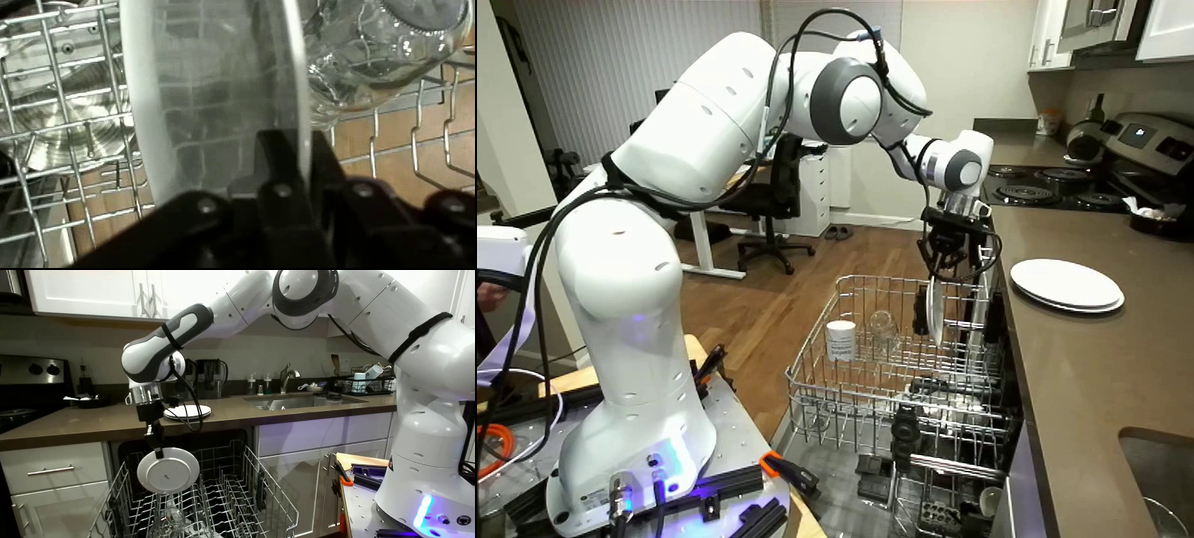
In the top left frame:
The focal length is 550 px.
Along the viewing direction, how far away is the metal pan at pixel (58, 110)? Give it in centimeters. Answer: Along the camera's viewing axis, the metal pan at pixel (58, 110) is 42.9 cm out.
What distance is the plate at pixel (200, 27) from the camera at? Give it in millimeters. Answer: In this image, the depth of the plate at pixel (200, 27) is roughly 226 mm.
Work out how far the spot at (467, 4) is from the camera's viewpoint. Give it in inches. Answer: The spot at (467, 4) has a depth from the camera of 12.3 in.
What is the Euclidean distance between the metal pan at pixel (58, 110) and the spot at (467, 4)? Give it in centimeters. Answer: The 3D distance between the metal pan at pixel (58, 110) and the spot at (467, 4) comes to 29.9 cm.
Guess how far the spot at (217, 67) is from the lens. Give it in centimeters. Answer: Along the camera's viewing axis, the spot at (217, 67) is 22.1 cm out.
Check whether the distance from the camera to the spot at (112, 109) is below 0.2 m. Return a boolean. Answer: False
